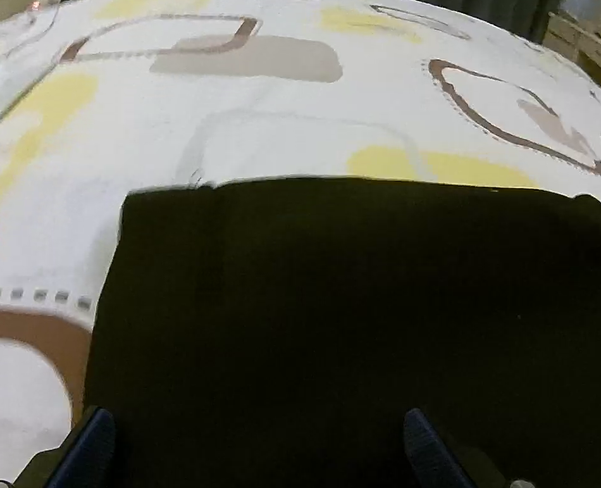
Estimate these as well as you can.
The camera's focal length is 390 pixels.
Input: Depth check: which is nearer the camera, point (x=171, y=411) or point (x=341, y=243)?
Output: point (x=171, y=411)
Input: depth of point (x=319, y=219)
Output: 6.3in
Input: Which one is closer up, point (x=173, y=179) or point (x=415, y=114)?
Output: point (x=173, y=179)
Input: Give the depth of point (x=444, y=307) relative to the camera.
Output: 5.6in
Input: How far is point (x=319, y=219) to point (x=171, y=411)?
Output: 3.7in
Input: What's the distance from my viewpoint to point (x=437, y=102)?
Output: 14.6in
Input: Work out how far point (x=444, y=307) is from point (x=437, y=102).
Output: 11.8in
